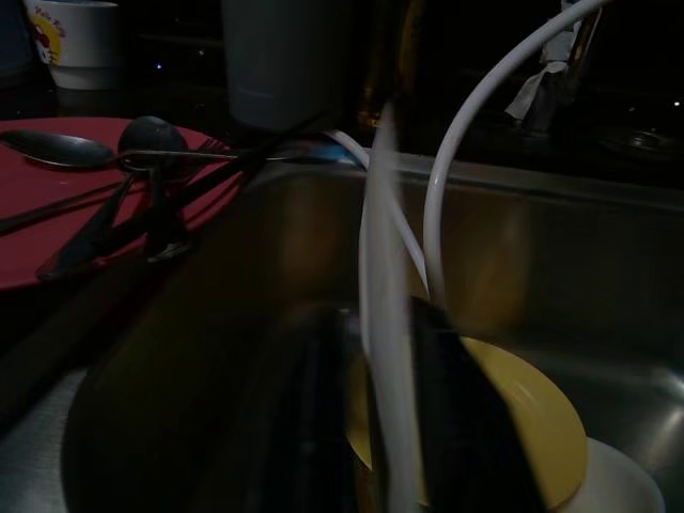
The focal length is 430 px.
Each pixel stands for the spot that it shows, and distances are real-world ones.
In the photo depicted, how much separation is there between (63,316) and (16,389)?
0.033m

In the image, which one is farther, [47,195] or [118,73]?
[118,73]

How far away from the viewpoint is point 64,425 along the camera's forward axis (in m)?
0.153

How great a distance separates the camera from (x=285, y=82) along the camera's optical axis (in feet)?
1.160

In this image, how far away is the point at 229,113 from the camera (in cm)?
43.3

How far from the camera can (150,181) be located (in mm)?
246

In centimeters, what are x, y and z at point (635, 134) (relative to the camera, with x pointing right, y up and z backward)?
(29.6, 11.2, -42.4)

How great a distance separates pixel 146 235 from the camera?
17.6cm

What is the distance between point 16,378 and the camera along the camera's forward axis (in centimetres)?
15.0

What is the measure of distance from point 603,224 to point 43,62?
1.914ft

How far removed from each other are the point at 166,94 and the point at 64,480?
1.370 ft

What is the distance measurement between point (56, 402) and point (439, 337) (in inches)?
5.88

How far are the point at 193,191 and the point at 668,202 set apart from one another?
14.12 inches

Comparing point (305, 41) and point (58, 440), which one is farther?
point (305, 41)

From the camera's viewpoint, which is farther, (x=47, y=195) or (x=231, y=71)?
(x=231, y=71)

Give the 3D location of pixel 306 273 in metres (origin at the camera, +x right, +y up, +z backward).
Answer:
(-0.030, -0.024, -0.375)

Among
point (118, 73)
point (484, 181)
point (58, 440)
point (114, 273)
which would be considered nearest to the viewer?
point (58, 440)

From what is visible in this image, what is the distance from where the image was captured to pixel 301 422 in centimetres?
7.0

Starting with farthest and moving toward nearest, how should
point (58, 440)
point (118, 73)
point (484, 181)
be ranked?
point (118, 73), point (484, 181), point (58, 440)

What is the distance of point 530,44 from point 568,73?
131mm

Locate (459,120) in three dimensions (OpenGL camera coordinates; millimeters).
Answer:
(75, 80, -271)

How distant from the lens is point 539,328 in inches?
16.02

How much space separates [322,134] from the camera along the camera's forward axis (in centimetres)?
36.7
